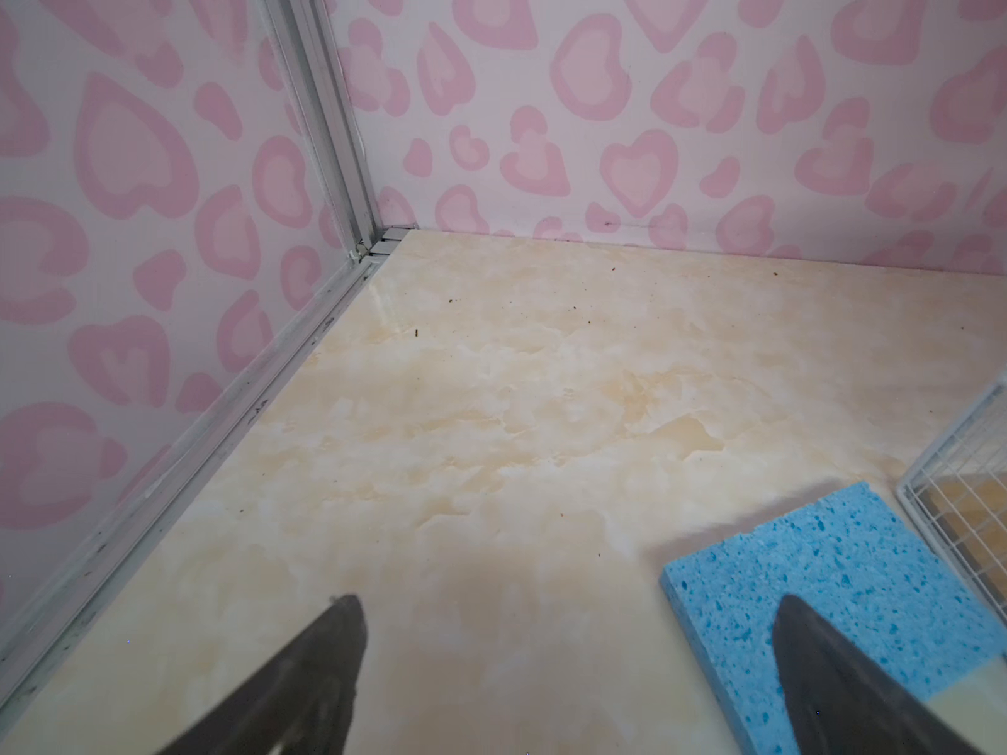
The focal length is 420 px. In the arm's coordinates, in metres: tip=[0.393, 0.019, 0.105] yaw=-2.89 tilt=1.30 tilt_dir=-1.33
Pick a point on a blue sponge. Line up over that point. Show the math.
Blue sponge: pixel (838, 554)
Going straight down, the gripper lands at: (555, 728)
Gap right in the picture ≈ 0.128 m
Gap up in the picture ≈ 0.054 m
Picture right, in the arm's axes = (cos(yaw), sin(yaw)) = (cos(-2.89), sin(-2.89)) = (-0.969, -0.249)
Picture up, in the arm's axes = (-sin(yaw), cos(yaw)) = (0.249, -0.969)
Move = gap right · picture right + gap up · picture up = 0.128 · (-0.969, -0.249) + 0.054 · (0.249, -0.969) = (-0.111, -0.084) m
Goal = tip + move = (0.393, 0.019) + (-0.111, -0.084) = (0.282, -0.065) m
Distance to move = √((-0.111)² + (-0.084)²) = 0.139 m
Lined up before the move (within 0.02 m)? 0.139 ≥ 0.02, so no
